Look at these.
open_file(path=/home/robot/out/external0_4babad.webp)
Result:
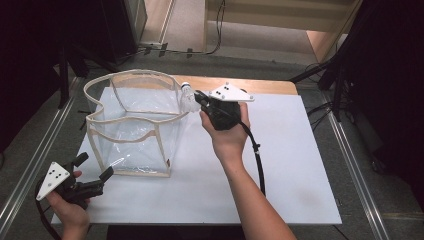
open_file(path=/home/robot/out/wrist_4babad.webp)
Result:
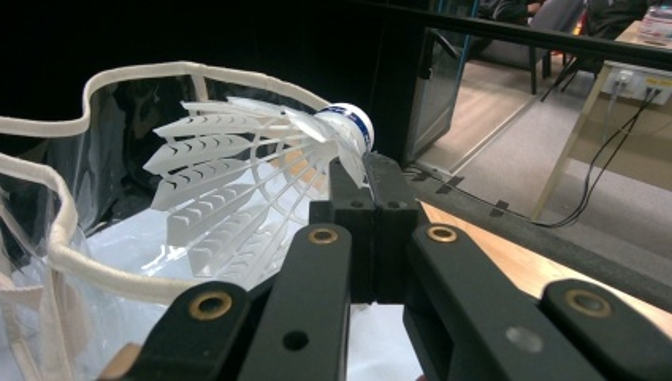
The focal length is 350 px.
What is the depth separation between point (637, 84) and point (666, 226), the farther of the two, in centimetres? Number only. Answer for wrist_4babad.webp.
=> 44.3
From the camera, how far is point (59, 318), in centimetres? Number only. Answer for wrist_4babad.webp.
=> 13.7
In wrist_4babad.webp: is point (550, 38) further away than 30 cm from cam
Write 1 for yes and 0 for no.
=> 1
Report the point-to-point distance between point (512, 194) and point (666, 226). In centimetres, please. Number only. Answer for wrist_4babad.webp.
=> 63.9
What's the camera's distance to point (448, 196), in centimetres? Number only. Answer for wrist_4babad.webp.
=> 168.2
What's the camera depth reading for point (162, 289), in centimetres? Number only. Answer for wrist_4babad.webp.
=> 11.5
